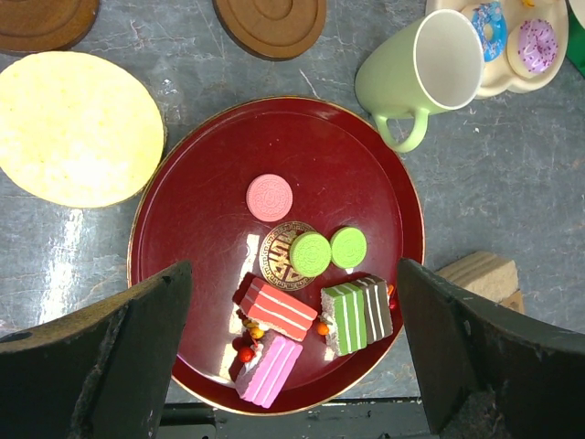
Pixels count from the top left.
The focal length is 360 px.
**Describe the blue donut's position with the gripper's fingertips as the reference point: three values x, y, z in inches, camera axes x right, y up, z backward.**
(8.6, 10.0, -9.9)

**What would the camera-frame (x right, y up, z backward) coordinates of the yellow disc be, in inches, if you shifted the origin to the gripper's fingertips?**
(-5.7, 3.2, -3.7)

